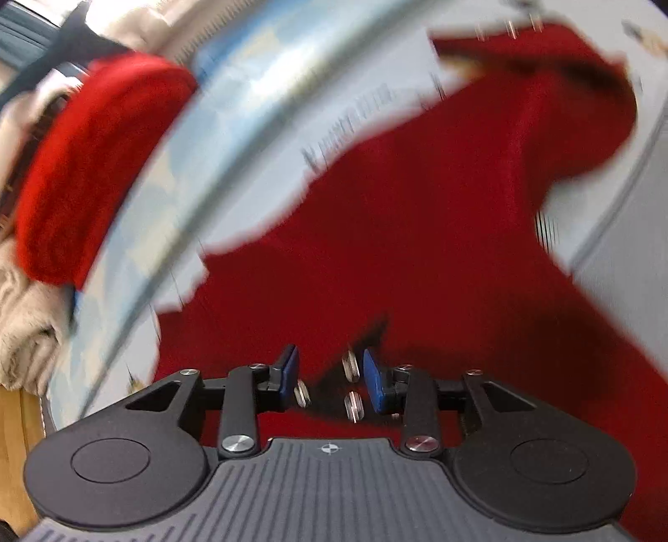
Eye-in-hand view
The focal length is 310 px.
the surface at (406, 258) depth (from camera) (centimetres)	23.6
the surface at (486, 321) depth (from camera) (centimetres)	19.2
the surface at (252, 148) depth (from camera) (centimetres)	38.4
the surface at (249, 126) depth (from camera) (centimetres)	38.8
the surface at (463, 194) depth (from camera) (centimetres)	22.8
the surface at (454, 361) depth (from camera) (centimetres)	19.4
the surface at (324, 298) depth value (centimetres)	26.3
